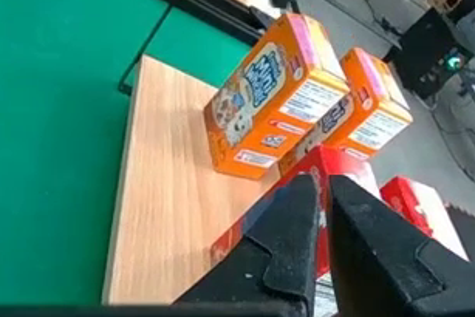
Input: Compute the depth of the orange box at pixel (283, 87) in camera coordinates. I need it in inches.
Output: 14.3 inches
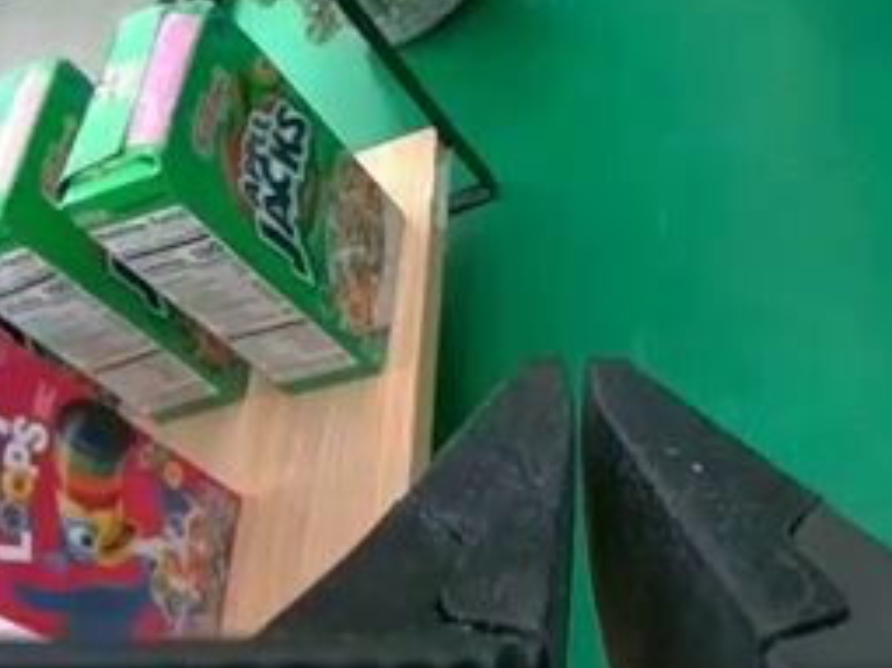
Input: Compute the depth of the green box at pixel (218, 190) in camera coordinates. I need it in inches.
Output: 13.2 inches
